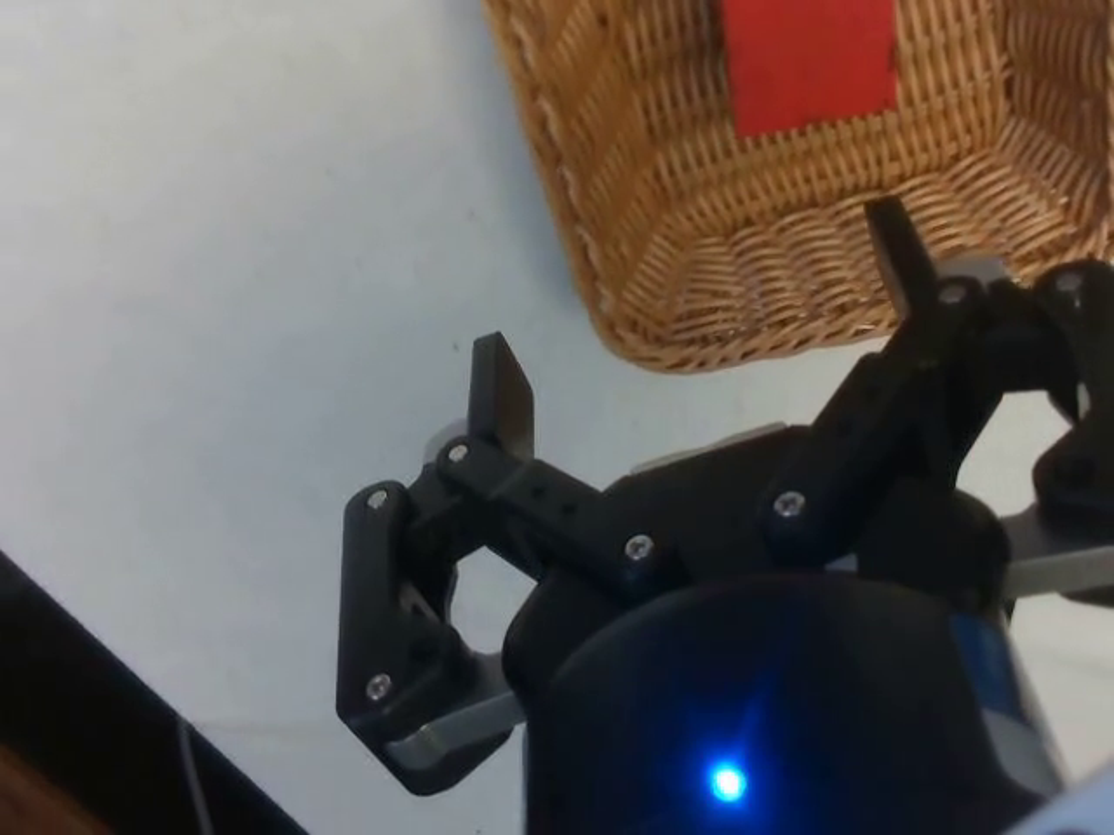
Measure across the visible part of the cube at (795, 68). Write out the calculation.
Real span ≈ 5.0 cm
Edge pixels: (728, 68), (895, 68)
Apparent span = 895 - 728 = 167 px
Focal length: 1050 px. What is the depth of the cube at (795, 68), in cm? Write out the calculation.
Depth = focal length · real span / apparent span = 1050 · 5.0 / 167 = 31.4 cm
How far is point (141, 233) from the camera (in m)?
0.445
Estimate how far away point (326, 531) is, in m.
0.569
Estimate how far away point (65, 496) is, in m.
0.555
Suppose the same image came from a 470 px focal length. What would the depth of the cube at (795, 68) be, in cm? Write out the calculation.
Depth = focal length · real span / apparent span = 470 · 5.0 / 167 = 14.1 cm
